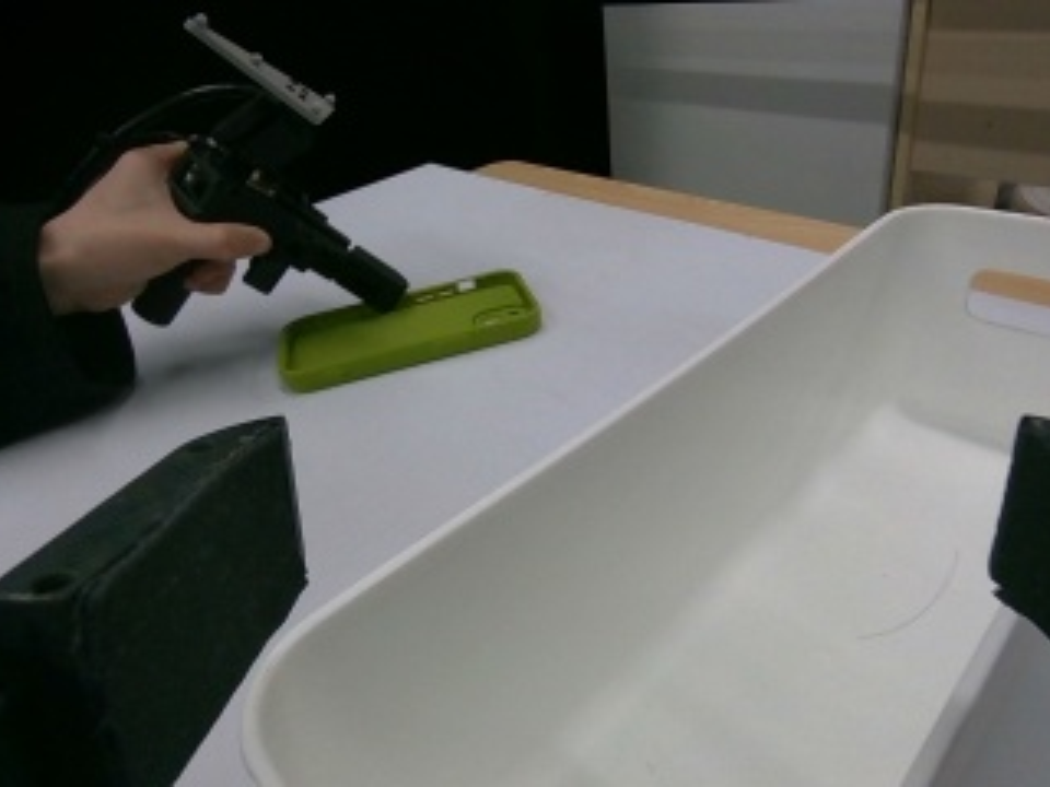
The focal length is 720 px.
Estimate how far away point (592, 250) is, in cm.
51.4
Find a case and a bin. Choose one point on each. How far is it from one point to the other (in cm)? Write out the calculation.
Case: pixel (411, 329), depth ≈ 43.4 cm
Bin: pixel (1035, 231), depth ≈ 24.7 cm
Offset in the image plane ≈ 26.2 cm
Depth offset = 43.4 - 24.7 = 18.7 cm
Total distance = sqrt(offset in the image plane^2 + depth offset^2) = sqrt(26.2^2 + 18.7^2) = 32.2 cm
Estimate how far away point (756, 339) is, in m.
0.215
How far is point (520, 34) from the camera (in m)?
1.318
